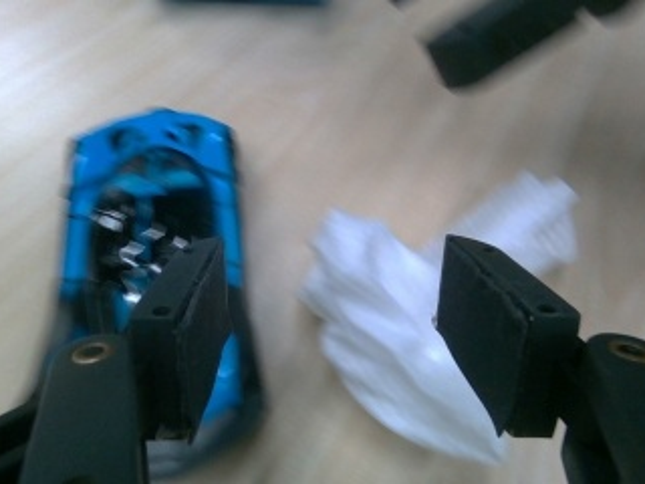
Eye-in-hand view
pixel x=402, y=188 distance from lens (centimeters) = 20.6
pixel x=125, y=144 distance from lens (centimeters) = 17.4
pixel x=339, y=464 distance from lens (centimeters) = 14.3
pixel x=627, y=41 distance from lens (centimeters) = 29.0
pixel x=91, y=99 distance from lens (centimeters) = 21.4
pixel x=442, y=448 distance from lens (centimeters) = 13.9
